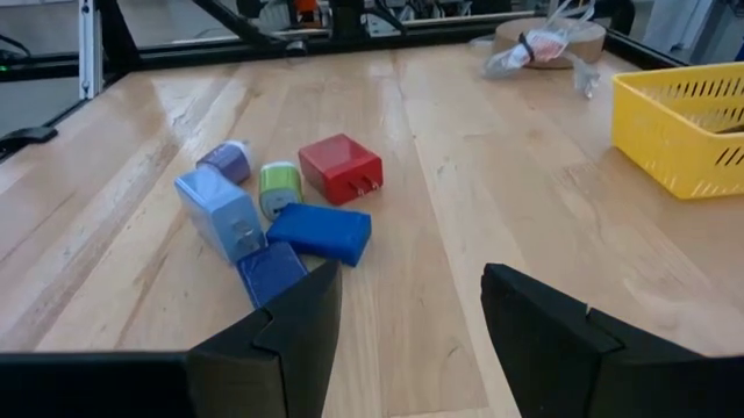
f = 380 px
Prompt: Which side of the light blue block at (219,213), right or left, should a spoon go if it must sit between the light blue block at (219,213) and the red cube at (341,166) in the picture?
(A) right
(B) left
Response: (A)

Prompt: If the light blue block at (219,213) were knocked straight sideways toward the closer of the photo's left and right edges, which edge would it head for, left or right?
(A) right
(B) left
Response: (B)

